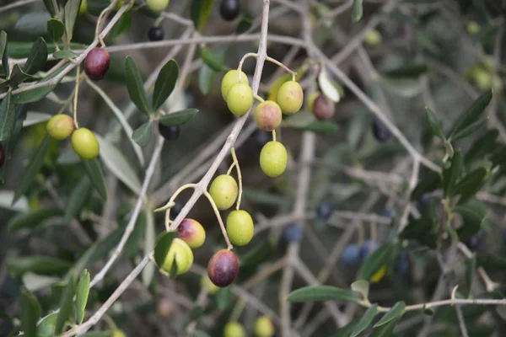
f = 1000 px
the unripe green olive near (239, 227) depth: 0.521 meters
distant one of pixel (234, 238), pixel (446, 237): Pixel (446, 237)
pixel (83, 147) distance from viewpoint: 0.588 meters
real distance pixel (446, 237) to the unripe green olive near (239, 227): 0.208 meters
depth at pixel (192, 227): 0.526 meters
